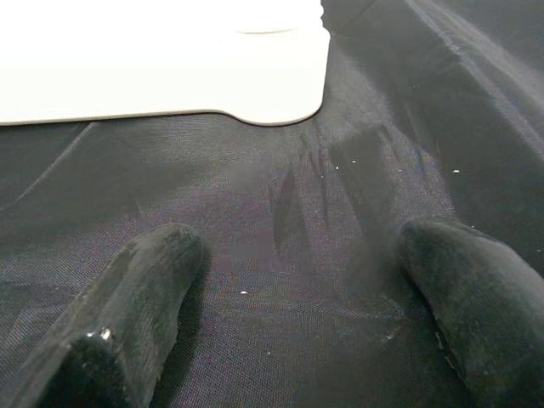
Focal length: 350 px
In the comparison between the point at x=362, y=176 and the point at x=202, y=256, the closer to the camera is the point at x=202, y=256.
The estimated distance from the point at x=489, y=114 to the point at x=202, y=256 is 129 mm.
Measured from the camera, the point at x=489, y=114 is 142 mm away.
Seen from the camera, of the point at x=167, y=329 and the point at x=492, y=75 the further one is the point at x=492, y=75.
The Euclidean distance from the point at x=492, y=75 to the point at x=144, y=72 measures 166 mm.
Between the point at x=144, y=72 and the point at x=163, y=185, the nearer to the camera turns out to be the point at x=163, y=185.
